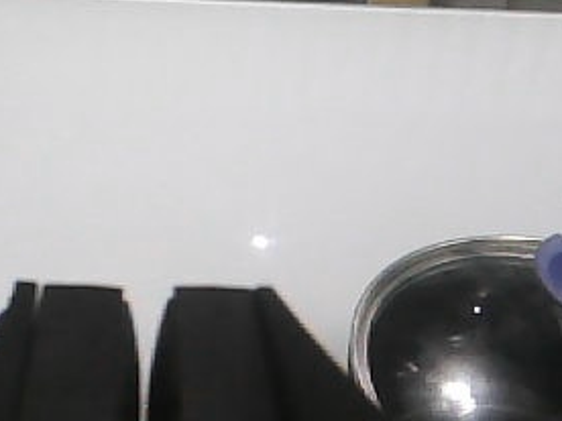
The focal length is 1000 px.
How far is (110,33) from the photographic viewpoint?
80.0 centimetres

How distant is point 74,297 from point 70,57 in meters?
0.672

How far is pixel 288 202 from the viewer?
629 mm

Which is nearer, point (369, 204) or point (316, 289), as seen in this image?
point (316, 289)

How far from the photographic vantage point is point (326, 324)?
53.9 centimetres

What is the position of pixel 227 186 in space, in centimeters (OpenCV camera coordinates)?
(-3.4, -1.5, 63.6)

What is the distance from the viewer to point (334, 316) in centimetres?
54.6

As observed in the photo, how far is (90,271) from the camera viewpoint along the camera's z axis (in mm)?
551

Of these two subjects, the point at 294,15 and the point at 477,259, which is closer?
the point at 477,259

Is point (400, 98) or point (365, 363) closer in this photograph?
point (365, 363)

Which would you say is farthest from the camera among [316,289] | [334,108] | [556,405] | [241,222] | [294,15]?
[294,15]

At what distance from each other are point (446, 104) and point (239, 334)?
668mm

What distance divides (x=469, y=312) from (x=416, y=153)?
0.299 meters

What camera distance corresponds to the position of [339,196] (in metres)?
0.641

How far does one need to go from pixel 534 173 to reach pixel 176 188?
238 millimetres

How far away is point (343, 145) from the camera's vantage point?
2.275ft

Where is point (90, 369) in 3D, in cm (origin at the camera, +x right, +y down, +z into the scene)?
(-1.9, 1.6, 9.8)

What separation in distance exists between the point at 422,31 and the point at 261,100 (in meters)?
0.200

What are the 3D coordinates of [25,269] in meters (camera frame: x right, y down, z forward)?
(-0.141, 0.033, 0.546)

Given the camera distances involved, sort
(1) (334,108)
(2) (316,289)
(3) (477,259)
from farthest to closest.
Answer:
1. (1) (334,108)
2. (2) (316,289)
3. (3) (477,259)

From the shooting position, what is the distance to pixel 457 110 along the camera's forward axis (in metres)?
0.752

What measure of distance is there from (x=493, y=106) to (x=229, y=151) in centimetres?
21.4

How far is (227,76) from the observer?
761 mm
